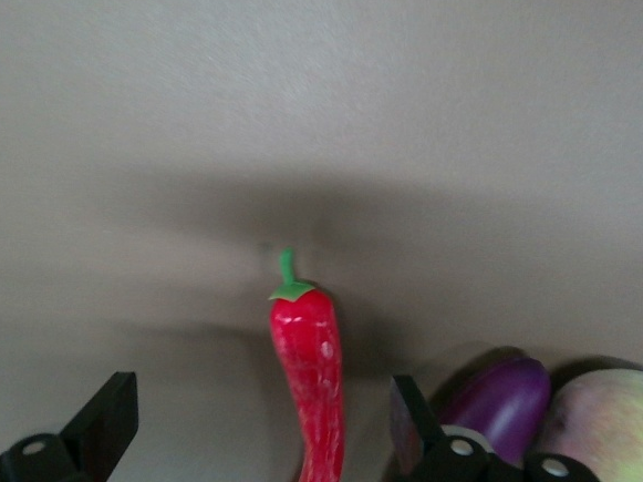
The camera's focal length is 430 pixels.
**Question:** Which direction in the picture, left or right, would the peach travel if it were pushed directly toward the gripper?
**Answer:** left

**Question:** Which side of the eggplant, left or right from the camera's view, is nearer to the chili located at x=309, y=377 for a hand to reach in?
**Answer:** left

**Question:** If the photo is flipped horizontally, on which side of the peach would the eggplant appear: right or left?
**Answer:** right

